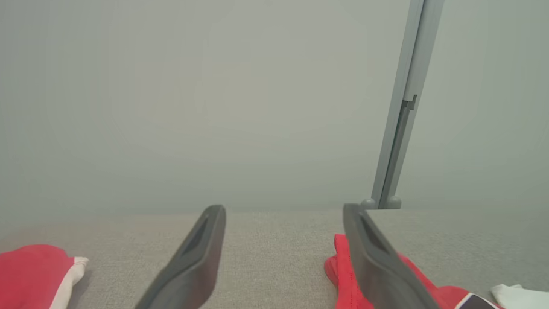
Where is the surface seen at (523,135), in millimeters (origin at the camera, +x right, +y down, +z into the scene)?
(640, -52, 729)

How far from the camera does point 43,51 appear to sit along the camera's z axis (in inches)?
22.10

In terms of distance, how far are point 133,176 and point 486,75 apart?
826 millimetres

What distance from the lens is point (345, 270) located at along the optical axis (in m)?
0.27

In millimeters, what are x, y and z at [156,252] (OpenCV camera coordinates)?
(-134, 111, 333)

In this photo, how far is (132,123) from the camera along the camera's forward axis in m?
0.62

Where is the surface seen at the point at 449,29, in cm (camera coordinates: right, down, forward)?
(37.0, -26.5, 63.5)

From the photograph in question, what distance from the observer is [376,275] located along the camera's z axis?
73 mm

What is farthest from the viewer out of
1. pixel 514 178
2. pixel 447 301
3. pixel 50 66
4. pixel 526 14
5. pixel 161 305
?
pixel 514 178

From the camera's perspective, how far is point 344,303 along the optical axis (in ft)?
0.76

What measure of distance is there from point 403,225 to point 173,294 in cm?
39.8

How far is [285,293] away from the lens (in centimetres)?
26.8

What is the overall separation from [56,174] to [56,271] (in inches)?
18.28

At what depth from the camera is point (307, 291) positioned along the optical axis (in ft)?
0.89

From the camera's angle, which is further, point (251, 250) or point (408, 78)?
point (408, 78)

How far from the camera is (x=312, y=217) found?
1.406 ft

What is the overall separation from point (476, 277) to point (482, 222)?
0.16m

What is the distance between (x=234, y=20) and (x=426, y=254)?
510 mm

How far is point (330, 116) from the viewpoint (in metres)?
0.67

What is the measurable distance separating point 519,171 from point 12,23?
1172 millimetres

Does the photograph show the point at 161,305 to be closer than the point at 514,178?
Yes

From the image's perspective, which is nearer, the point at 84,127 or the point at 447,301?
the point at 447,301

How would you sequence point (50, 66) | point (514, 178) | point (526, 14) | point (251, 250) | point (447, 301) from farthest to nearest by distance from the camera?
point (514, 178) > point (526, 14) > point (50, 66) > point (251, 250) > point (447, 301)
